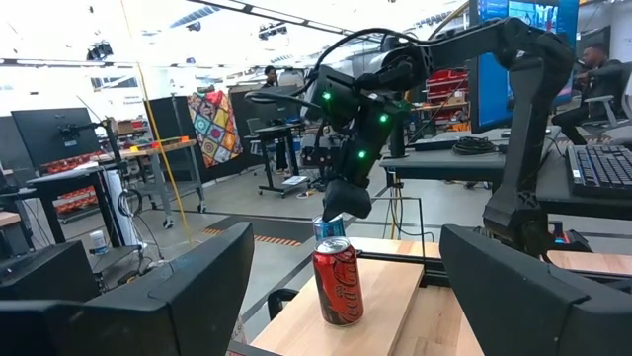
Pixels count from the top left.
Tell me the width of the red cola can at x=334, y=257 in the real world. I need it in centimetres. About 6.2 centimetres across.
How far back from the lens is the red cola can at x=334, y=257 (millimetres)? It's 452 millimetres away.
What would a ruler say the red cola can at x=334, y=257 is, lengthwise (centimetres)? It comes to about 13.0 centimetres.
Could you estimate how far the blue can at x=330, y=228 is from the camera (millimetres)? That's 533 millimetres.
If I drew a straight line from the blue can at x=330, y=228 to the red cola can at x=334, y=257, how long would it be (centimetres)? I'd say 8.6 centimetres.
